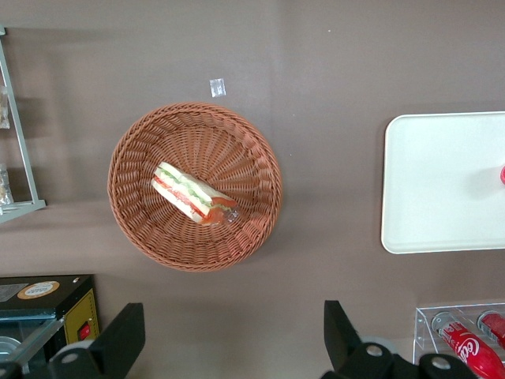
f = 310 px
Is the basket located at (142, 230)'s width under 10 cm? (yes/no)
no
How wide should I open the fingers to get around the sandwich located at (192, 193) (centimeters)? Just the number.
5.8
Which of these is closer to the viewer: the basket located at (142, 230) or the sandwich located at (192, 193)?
sandwich
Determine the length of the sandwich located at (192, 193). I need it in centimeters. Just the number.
16.2
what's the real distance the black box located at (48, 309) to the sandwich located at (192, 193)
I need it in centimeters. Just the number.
29.5
